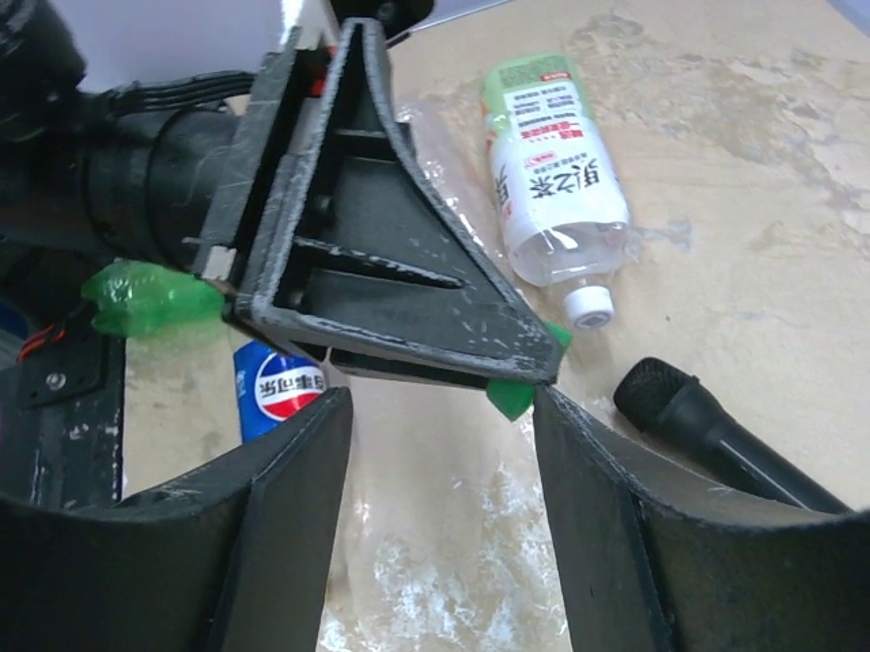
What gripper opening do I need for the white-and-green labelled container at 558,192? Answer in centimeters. 8.3 centimeters.
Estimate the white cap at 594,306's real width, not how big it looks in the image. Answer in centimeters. 2.9 centimeters.
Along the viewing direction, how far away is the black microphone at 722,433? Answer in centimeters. 29.9 centimeters.
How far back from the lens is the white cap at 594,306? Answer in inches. 13.1 inches.
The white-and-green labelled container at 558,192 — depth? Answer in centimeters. 35.4 centimeters.
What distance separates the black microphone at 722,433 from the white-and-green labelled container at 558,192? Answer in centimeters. 18.0 centimeters.
